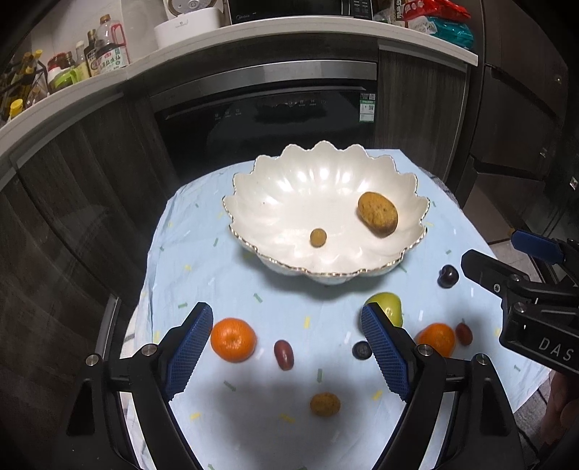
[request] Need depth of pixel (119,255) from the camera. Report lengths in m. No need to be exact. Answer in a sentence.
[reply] The camera is separated from pixel (119,255) by 0.38 m.
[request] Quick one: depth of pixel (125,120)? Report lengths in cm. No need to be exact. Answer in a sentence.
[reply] The depth of pixel (125,120) is 37 cm.
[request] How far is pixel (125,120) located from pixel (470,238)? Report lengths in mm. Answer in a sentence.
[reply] The actual distance between pixel (125,120) and pixel (470,238) is close to 762 mm.
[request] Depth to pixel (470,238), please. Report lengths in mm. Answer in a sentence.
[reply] Pixel (470,238) appears at a camera distance of 274 mm.
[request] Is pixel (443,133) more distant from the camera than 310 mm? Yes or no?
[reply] yes
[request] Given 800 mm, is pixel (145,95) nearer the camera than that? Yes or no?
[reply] yes
